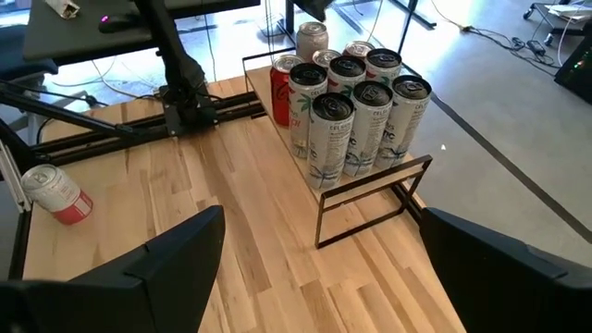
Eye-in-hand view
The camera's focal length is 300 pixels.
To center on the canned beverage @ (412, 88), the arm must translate right.
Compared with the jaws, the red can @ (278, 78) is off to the left.
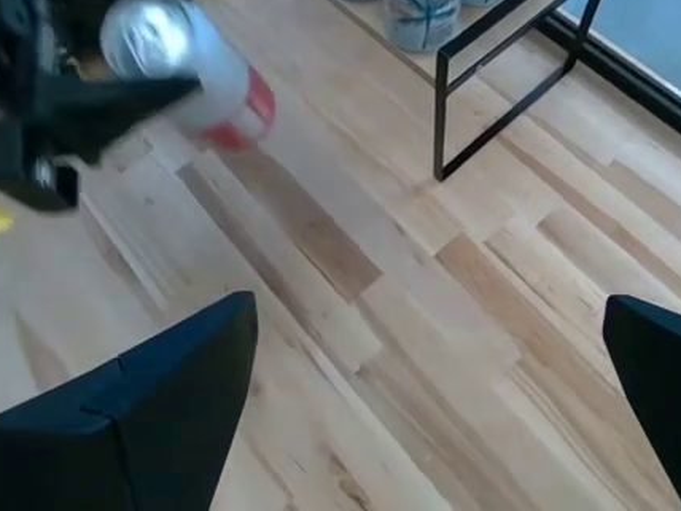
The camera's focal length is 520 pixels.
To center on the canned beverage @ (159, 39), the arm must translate left.
